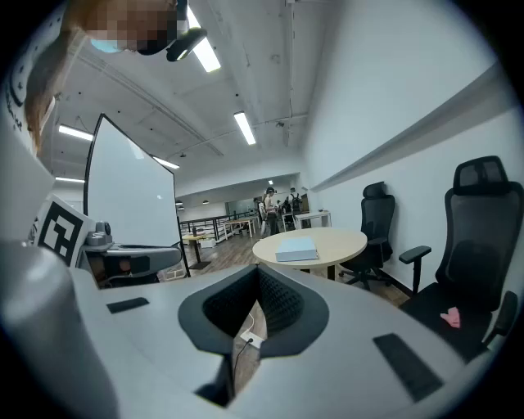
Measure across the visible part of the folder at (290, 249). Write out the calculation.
Physical span ≈ 24.3 cm
Edge pixels: (276, 251), (316, 247)
Apparent span = √((316 − 276)² + (251 − 247)²) = 40 px
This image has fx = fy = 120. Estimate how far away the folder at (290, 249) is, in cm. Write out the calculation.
Depth = focal length × physical span / apparent span = 120 × 24.3 / 40 = 72.9 cm
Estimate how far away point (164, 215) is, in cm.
112.1
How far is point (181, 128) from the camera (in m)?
2.51
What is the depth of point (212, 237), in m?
4.53
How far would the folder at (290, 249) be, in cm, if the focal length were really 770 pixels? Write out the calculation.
Depth = focal length × physical span / apparent span = 770 × 24.3 / 40 = 467.8 cm
